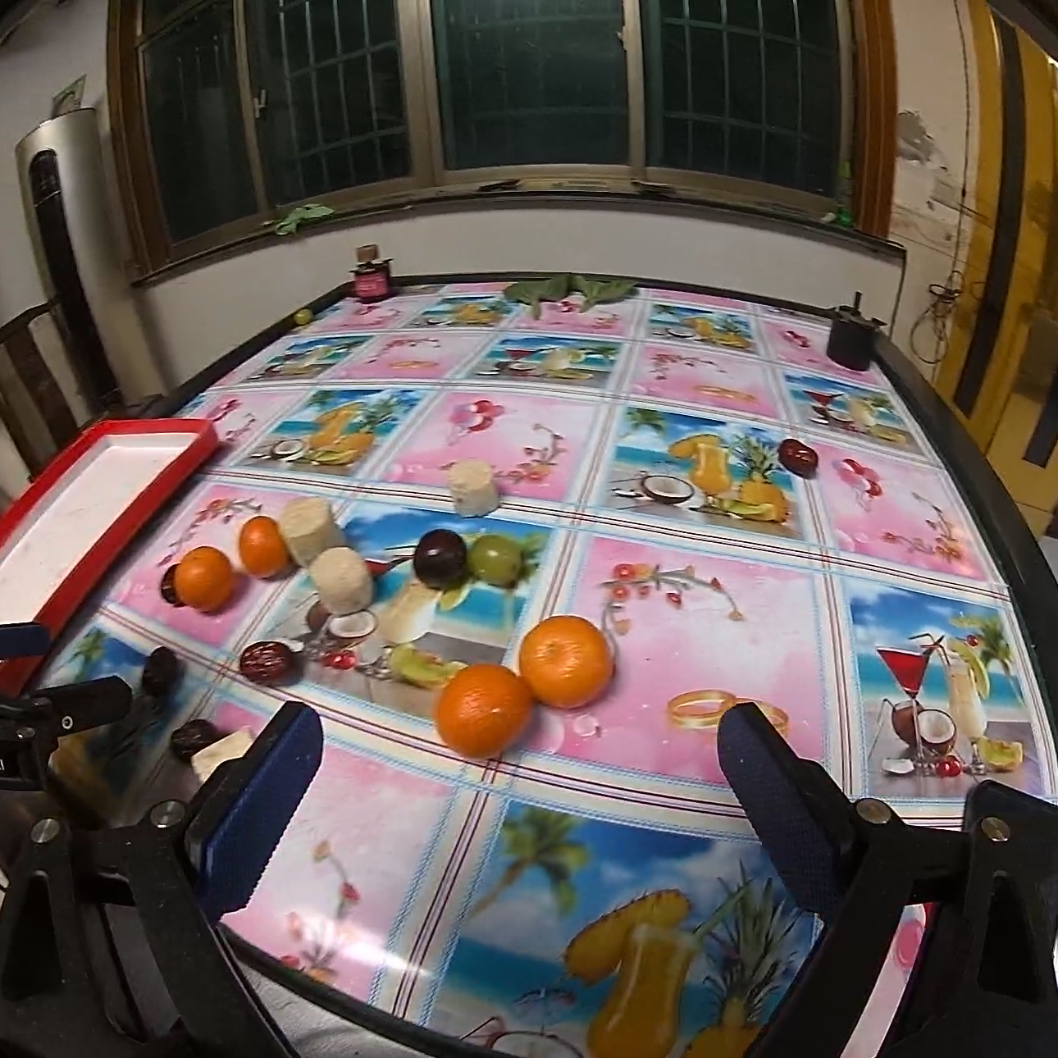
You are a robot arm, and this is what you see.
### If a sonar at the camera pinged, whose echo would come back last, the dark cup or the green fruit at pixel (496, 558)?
the dark cup

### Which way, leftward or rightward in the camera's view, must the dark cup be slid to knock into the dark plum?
leftward

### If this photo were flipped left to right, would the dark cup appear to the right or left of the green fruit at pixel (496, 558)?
left

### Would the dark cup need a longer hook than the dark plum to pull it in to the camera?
yes

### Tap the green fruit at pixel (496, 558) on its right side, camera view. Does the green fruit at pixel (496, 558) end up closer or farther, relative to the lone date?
farther

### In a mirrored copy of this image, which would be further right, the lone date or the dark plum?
the dark plum

